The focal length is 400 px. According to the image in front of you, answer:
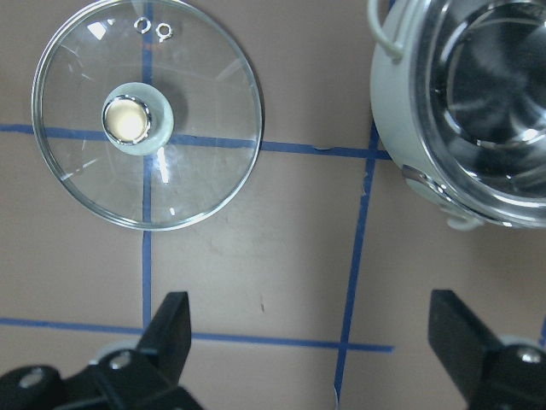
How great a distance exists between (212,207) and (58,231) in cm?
17.7

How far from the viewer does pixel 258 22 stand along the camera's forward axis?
392 mm

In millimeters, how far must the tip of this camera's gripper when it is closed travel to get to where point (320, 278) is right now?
306

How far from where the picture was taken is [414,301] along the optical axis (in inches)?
18.36

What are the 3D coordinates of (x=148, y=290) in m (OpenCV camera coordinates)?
(-0.154, 0.102, 0.466)

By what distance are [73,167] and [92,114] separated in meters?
0.062

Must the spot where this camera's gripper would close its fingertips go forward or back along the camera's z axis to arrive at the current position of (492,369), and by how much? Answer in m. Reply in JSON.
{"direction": "back", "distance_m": 0.058}

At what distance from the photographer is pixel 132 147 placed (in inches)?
14.85

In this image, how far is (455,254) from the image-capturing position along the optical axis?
451mm

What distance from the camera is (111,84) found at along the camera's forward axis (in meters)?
0.407

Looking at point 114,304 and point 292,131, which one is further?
point 114,304

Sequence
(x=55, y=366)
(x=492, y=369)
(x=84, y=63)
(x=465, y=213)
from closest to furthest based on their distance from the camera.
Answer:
1. (x=492, y=369)
2. (x=465, y=213)
3. (x=84, y=63)
4. (x=55, y=366)

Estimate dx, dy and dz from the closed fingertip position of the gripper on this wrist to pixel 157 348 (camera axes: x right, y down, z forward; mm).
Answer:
(-45, 1, -51)

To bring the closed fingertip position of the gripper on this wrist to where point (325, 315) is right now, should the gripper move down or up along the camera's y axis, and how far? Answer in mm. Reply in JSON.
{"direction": "down", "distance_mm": 94}

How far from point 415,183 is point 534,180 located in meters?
0.114

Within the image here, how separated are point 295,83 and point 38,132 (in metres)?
0.271

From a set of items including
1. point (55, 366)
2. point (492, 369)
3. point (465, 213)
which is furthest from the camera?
point (55, 366)

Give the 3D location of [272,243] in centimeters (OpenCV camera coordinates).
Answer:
(-0.8, 4.5, 45.0)

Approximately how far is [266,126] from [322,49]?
0.095 meters

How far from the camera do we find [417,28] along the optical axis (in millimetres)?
267

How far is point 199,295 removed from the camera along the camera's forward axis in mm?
467

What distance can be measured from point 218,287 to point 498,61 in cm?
36.8

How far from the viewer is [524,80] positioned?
0.368 metres

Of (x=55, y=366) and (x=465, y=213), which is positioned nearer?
(x=465, y=213)

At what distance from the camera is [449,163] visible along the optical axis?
293 millimetres

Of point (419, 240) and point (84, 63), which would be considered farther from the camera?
point (419, 240)

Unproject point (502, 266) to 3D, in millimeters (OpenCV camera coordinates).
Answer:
(254, 71, 454)
